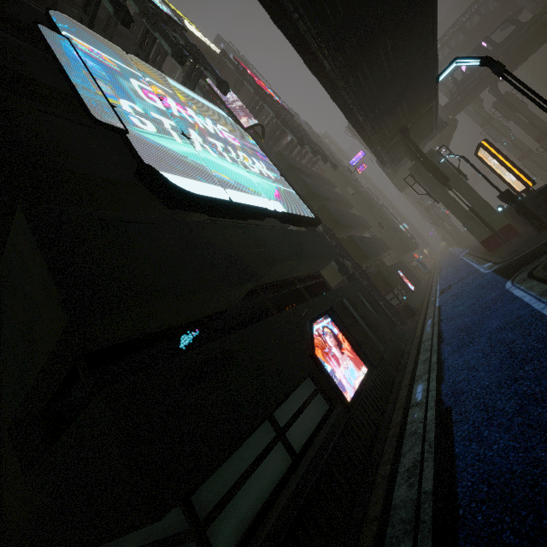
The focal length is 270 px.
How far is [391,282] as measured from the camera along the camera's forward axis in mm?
17703

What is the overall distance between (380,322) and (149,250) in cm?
939

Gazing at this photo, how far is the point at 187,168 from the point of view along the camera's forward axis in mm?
7656

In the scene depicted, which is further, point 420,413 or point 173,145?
point 173,145

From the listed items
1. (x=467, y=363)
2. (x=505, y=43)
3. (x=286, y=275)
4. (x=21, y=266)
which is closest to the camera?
(x=21, y=266)

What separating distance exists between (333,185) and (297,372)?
1064 inches

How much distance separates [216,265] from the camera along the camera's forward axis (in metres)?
6.22

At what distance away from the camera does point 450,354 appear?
7.91 metres

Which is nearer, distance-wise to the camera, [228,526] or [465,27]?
[228,526]

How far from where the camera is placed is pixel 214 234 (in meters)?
6.97

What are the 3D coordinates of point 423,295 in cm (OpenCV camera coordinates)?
(1257, 183, 2292)

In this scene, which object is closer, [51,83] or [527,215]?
[51,83]

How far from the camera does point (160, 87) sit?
34.2 ft

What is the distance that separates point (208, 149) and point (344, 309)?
744cm

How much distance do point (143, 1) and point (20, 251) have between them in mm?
14369

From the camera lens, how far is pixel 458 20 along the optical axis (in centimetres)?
5353

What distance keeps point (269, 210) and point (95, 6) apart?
10.1 meters

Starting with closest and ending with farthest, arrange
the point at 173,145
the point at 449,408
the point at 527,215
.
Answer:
the point at 449,408 → the point at 173,145 → the point at 527,215

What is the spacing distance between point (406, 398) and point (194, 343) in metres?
5.59

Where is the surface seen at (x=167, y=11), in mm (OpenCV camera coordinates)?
(-5803, -14285, 14914)

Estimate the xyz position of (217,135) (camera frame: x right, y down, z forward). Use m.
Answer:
(-2.35, -5.80, 11.49)

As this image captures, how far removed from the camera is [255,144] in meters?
15.1

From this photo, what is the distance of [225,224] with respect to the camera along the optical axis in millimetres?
7703
